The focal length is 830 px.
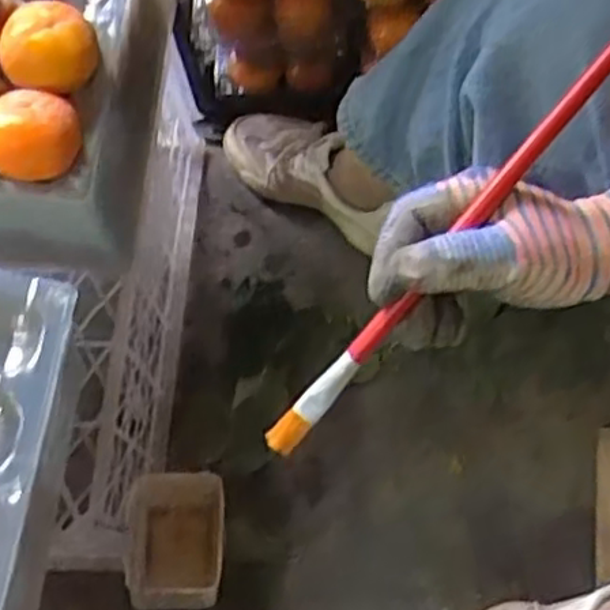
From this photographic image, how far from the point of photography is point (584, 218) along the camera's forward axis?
0.383m

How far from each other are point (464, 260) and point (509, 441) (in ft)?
1.480

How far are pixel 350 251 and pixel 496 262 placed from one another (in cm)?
47.8

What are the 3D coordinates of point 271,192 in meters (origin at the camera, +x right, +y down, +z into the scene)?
(-0.034, -0.116, 0.855)

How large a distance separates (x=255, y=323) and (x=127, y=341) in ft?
0.604

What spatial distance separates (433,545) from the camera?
2.423 ft

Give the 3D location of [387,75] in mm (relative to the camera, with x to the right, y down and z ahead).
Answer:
(62, -173, 618)

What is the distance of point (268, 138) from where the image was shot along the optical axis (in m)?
0.839

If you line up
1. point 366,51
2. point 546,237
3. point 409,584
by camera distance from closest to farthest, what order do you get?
point 546,237
point 409,584
point 366,51

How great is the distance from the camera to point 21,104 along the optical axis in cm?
51.2

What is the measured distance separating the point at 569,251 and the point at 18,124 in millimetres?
332

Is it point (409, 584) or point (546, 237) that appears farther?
point (409, 584)

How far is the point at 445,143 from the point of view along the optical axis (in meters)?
0.572

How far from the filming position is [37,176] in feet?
1.716

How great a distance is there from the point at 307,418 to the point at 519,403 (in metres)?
0.432

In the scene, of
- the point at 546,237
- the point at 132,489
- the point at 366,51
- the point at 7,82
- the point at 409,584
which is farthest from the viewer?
the point at 366,51

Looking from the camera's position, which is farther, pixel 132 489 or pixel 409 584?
pixel 409 584

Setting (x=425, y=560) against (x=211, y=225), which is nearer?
(x=425, y=560)

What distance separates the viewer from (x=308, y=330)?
80.6 centimetres

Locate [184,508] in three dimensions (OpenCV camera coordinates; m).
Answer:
(-0.102, 0.173, 0.717)

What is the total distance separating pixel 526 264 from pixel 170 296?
0.487 meters

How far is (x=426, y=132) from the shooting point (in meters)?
0.594

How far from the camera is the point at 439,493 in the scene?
758 mm
